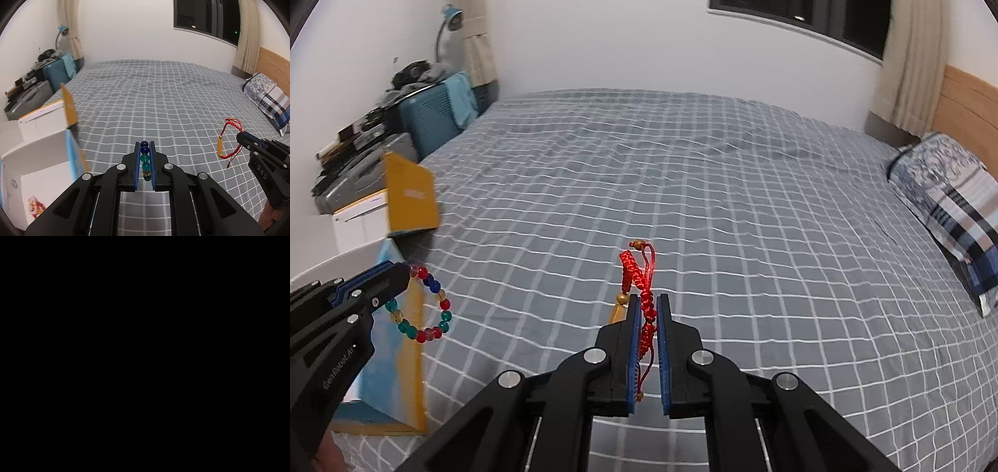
closer one? the point at (171,116) / the grey checked sheet located at (154,101)
The point at (171,116)
which one is more distant the point at (227,185) or the point at (132,169)
The point at (227,185)
Under 90 cm from the camera, the point at (190,101)?
Yep
Of the two, the point at (116,61) and the point at (94,154), which is closest to the camera?
The point at (94,154)
